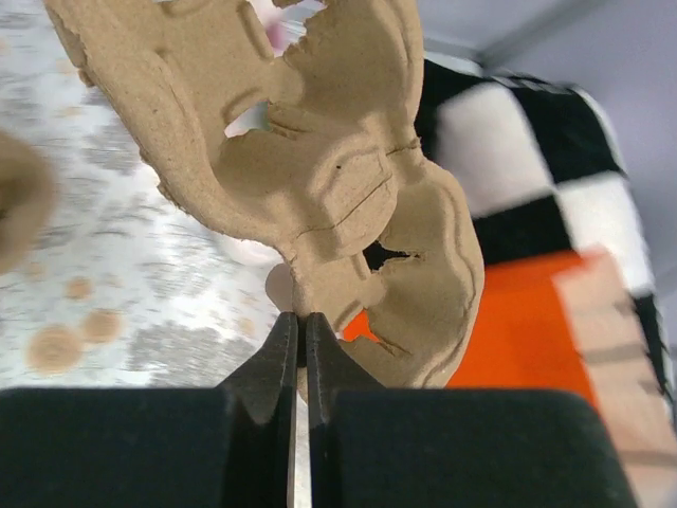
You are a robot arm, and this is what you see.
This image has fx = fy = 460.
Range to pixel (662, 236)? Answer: 728 mm
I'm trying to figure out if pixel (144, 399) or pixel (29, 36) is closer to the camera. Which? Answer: pixel (144, 399)
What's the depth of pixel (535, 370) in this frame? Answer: 373 mm
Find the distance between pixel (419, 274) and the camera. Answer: 203 mm
